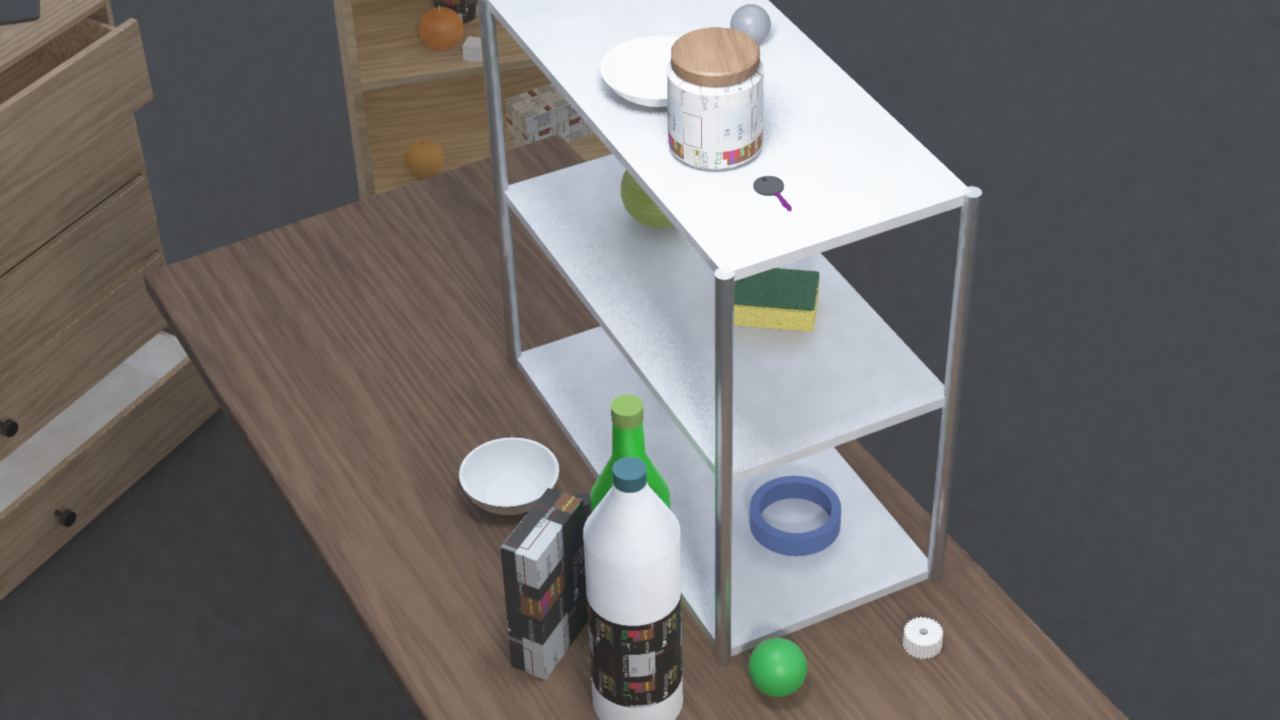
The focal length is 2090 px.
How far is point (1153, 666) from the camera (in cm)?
289.9
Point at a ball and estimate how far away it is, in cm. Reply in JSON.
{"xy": [751, 21], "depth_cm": 201.3}
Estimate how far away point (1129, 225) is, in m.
3.667
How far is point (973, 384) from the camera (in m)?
3.357
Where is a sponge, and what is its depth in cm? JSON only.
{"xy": [777, 299], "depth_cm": 206.7}
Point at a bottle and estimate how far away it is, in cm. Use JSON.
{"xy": [634, 600], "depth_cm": 189.3}
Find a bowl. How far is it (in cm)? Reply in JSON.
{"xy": [508, 475], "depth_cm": 228.9}
